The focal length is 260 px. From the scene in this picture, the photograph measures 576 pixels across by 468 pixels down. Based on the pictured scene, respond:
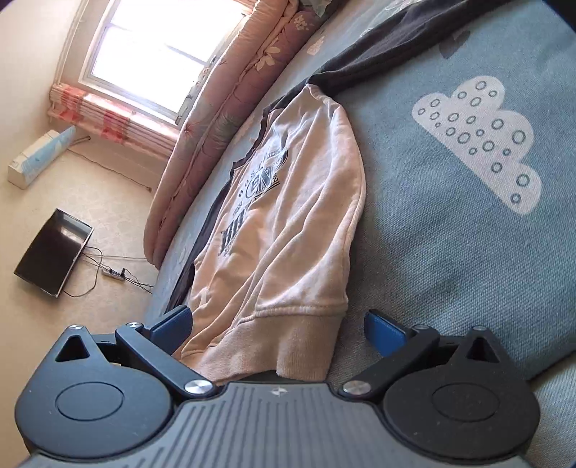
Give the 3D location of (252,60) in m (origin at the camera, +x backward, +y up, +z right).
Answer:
(-0.817, 0.692, -0.098)

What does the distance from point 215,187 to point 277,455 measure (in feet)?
2.739

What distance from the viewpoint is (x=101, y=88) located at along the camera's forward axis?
207.0 cm

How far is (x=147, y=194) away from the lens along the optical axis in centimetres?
260.4

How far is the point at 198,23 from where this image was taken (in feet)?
5.835

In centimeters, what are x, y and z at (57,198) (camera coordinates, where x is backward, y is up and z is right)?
(-183.4, 45.7, -206.9)

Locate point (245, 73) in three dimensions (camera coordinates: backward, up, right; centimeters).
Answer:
(-85.0, 65.4, -12.6)

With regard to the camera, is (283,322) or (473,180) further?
(283,322)

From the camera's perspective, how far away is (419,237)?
13.8cm

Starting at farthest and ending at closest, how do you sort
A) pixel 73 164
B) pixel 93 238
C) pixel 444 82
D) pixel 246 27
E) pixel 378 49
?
pixel 73 164
pixel 93 238
pixel 246 27
pixel 378 49
pixel 444 82

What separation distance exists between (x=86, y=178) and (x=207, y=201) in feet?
7.459

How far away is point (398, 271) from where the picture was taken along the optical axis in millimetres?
143

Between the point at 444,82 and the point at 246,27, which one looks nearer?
the point at 444,82

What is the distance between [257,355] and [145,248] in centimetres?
165.3

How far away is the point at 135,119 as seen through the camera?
222.0 centimetres

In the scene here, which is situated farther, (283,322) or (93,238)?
(93,238)

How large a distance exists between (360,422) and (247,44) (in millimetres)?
1053

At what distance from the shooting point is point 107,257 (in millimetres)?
1916

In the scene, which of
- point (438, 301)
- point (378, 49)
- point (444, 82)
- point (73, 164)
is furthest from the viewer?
point (73, 164)

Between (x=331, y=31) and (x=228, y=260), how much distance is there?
600 mm

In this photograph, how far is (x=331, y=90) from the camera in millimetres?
296

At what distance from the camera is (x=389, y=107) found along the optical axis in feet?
0.663

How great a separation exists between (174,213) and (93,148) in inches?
83.70
